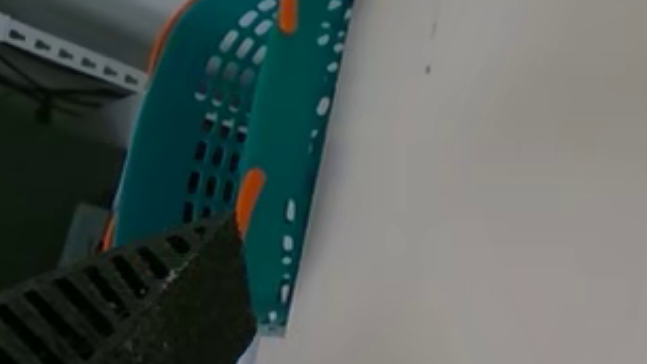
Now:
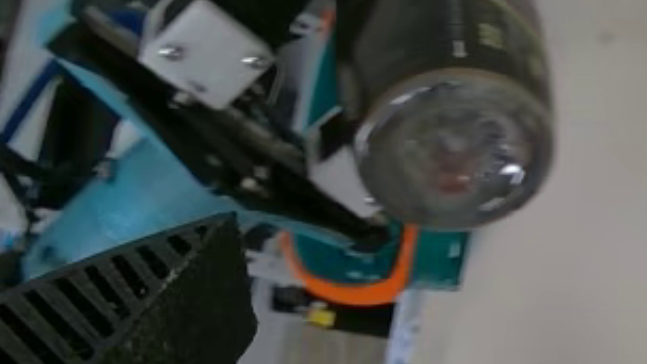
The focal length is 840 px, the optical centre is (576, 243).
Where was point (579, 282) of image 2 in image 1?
[405, 305]
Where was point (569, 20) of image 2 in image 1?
[395, 56]
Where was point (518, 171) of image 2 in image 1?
moved
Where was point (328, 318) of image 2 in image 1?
out of view
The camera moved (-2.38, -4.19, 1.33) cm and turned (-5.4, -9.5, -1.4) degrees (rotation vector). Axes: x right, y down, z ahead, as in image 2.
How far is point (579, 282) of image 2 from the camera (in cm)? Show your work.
Same point in image 1: (405, 305)
Lens distortion: small
Without the rotation = (405, 305) rotated by (5.4, 9.5, 1.4) degrees = (546, 223)
Disparity in y = 223 - 282 = -59 px
Pixels from centre = 223 - 243 = -20 px
Depth = (focal length * move down - pixels from centre * move ahead) / disparity = (840 * (-4.19) - (-20) * 1.33) / (-59) = (-3519.6 - (-26.6)) / (-59) = -3493 / (-59) = 59.2 cm
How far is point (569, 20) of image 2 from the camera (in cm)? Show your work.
Same point in image 1: (395, 56)
Lens distortion: small
Without the rotation = (395, 56) rotated by (5.4, 9.5, 1.4) degrees = (540, -27)
Disparity in y = -27 - 20 = -47 px
Pixels from centre = -27 - 243 = -270 px
Depth = (focal length * move down - pixels from centre * move ahead) / disparity = (840 * (-4.19) - (-270) * 1.33) / (-47) = (-3519.6 - (-359.1)) / (-47) = -3160.5 / (-47) = 67.2 cm
